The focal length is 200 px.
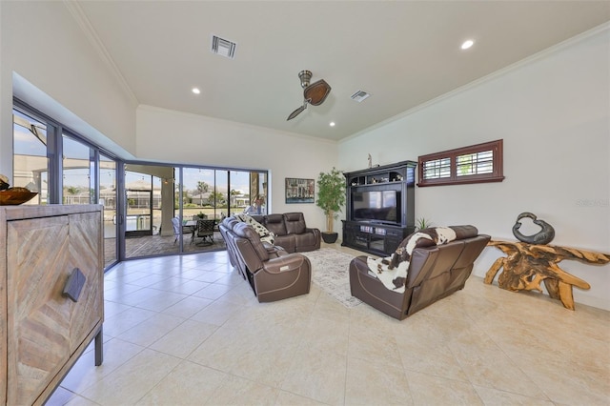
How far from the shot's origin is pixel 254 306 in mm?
2611

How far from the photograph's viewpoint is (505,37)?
2.59 metres

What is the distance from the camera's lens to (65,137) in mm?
2742

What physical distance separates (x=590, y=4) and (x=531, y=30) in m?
0.43

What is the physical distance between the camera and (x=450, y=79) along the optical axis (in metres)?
3.48

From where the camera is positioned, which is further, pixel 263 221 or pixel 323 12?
pixel 263 221

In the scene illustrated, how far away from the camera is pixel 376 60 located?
3.00 meters

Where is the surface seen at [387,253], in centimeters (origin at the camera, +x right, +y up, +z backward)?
(190, -115, -467)

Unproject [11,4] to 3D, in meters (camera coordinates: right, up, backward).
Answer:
(-2.18, 1.48, -1.51)

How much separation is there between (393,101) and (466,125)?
1419 mm

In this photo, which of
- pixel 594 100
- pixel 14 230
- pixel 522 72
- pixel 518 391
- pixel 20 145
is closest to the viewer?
pixel 14 230

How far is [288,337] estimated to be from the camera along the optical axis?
2012mm

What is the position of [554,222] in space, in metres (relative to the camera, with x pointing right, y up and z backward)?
(3.47, -0.27, -2.83)

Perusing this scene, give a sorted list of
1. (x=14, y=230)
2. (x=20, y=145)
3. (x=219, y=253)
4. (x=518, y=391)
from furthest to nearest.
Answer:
(x=219, y=253) → (x=20, y=145) → (x=518, y=391) → (x=14, y=230)

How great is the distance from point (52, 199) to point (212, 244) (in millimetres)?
3902

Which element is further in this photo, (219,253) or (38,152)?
(219,253)

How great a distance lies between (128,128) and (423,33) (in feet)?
16.7

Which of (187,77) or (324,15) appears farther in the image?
(187,77)

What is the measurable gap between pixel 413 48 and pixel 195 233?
22.8ft

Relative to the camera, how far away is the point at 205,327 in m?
2.18

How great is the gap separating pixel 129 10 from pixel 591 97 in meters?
5.57

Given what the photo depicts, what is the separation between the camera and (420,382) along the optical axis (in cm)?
153

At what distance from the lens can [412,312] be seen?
2312 mm
